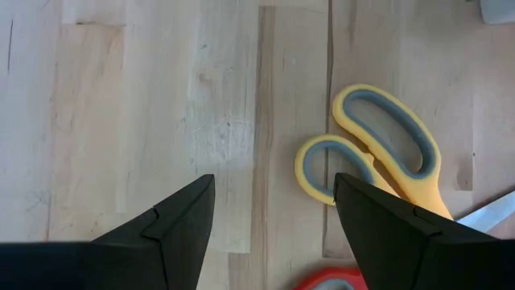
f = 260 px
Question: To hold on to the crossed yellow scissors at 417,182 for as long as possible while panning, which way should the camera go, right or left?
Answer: Right.

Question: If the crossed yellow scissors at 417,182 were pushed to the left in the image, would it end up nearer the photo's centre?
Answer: Yes.

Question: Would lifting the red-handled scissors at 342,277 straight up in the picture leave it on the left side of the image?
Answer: No.

